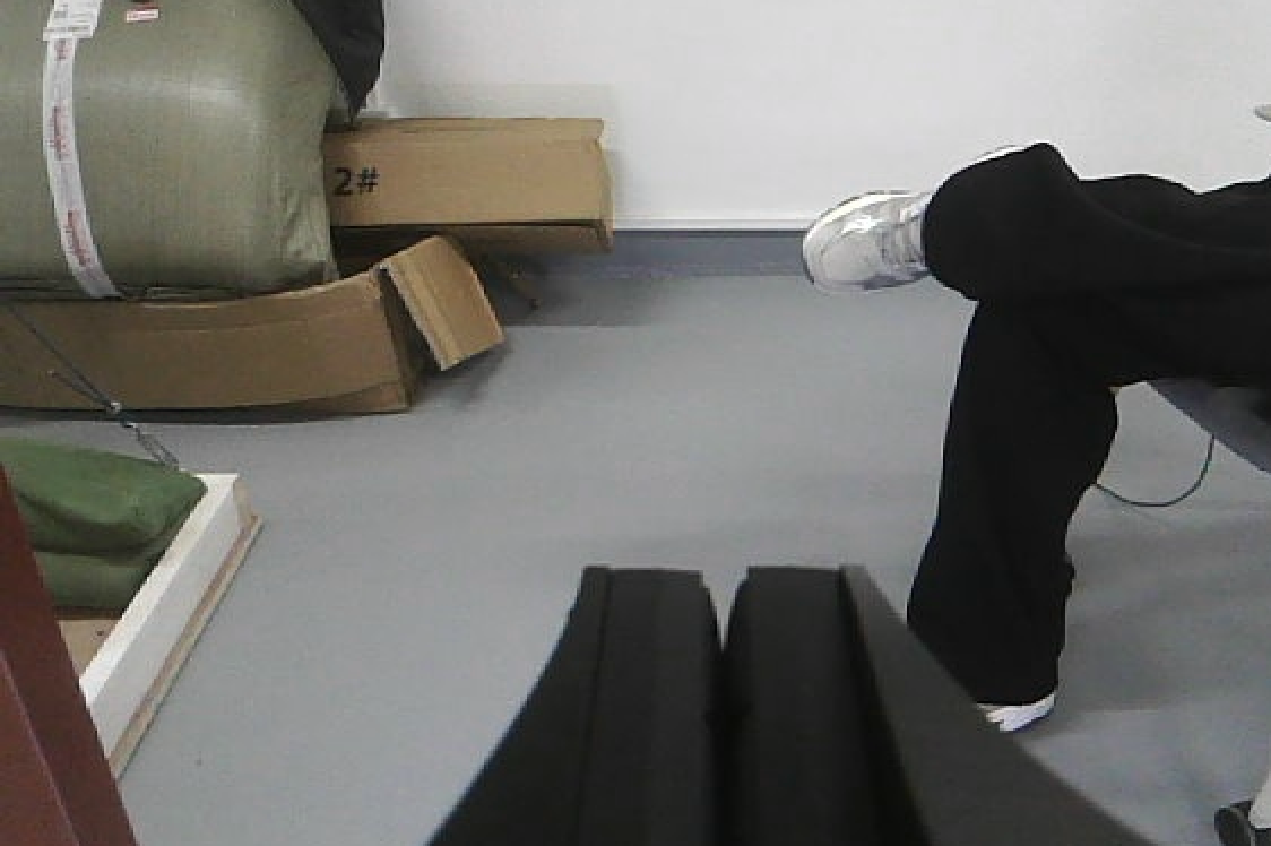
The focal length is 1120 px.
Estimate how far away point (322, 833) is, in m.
1.17
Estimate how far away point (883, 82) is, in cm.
221.5
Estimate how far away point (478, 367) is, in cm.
206.1
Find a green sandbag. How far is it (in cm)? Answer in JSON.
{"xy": [102, 512], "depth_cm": 137.6}
